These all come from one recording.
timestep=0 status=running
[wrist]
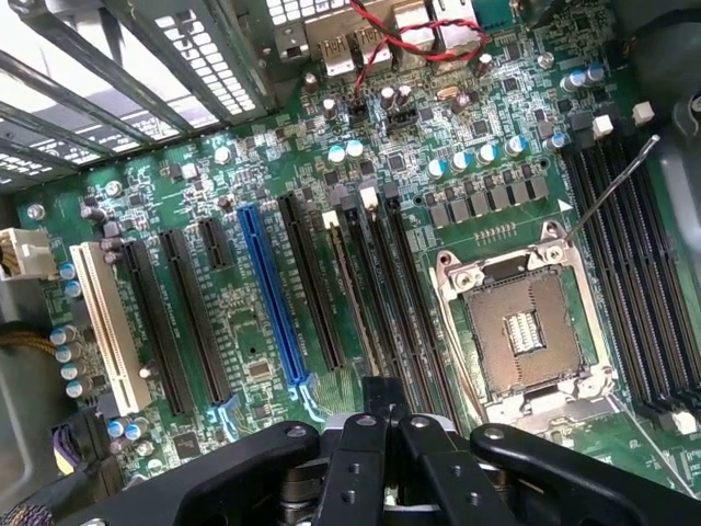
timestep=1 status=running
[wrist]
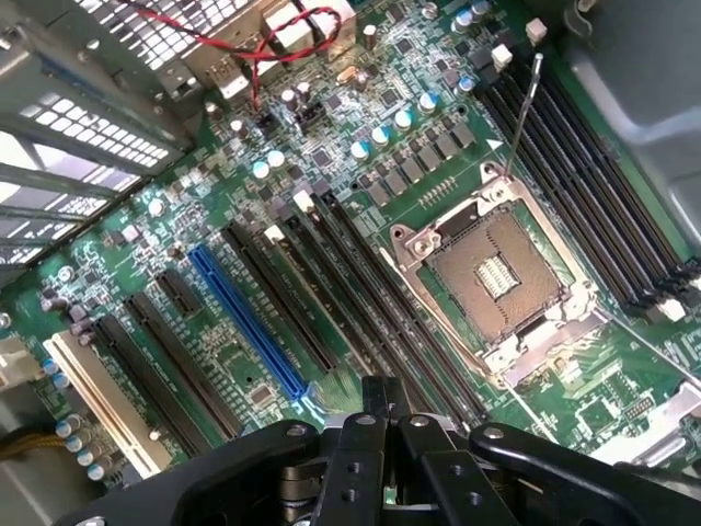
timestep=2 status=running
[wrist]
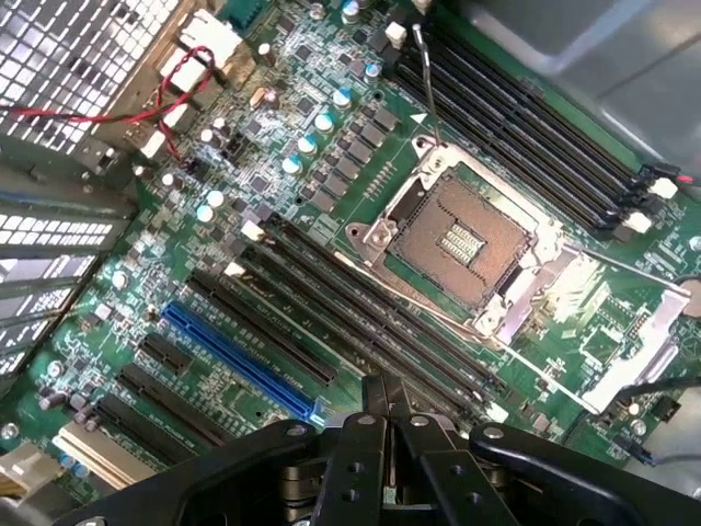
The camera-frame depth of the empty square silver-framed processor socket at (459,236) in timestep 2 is 22.2 centimetres.
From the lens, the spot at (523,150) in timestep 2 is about 21.6 centimetres away.
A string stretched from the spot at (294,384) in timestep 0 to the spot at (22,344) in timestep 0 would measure 13.1 centimetres.
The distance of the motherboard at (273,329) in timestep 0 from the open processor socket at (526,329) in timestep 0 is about 12.7 centimetres.
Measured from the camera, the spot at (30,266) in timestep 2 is 17.5 centimetres away.
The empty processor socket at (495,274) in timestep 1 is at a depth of 22.1 centimetres.
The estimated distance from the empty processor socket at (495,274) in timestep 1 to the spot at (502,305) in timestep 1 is 1.6 centimetres.
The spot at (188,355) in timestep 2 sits 22.6 centimetres from the camera.
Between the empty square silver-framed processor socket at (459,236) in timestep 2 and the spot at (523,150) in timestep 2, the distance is 5.3 centimetres.
